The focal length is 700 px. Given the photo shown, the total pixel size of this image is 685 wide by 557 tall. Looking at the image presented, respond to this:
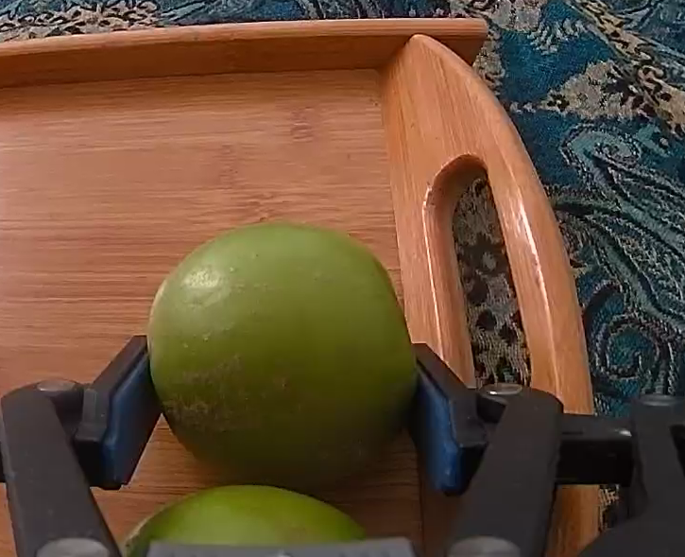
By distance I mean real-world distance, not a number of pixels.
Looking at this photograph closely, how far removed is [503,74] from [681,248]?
0.341 feet

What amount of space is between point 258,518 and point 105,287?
0.408 ft

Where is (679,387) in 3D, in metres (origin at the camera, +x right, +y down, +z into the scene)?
(0.094, 0.032, 0.179)

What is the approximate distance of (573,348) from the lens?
0.150m

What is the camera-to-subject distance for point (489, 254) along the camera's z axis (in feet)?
0.684

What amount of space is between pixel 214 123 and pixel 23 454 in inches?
7.33

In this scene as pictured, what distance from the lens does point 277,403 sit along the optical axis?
115mm

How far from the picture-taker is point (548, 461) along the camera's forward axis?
80 mm

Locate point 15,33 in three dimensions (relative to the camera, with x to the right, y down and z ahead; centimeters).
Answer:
(-15.6, -11.4, 29.6)

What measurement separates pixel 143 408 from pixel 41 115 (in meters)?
0.179

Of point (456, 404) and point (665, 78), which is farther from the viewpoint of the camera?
point (665, 78)

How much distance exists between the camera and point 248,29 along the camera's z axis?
25.6 centimetres

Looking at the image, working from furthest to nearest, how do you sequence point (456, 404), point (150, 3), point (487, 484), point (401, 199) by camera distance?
point (150, 3) > point (401, 199) > point (456, 404) > point (487, 484)

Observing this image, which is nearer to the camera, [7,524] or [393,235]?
[7,524]

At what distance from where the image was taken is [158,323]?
0.400 feet

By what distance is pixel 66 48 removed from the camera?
253mm

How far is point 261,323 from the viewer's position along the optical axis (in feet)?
0.377

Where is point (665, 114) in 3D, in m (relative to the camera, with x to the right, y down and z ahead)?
(0.130, -0.061, 0.255)

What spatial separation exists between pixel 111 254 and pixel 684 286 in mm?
177

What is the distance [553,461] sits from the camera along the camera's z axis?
81mm

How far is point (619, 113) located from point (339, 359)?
0.594 ft

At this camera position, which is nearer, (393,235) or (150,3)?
(393,235)

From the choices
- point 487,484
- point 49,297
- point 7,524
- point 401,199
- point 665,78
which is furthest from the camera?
point 665,78
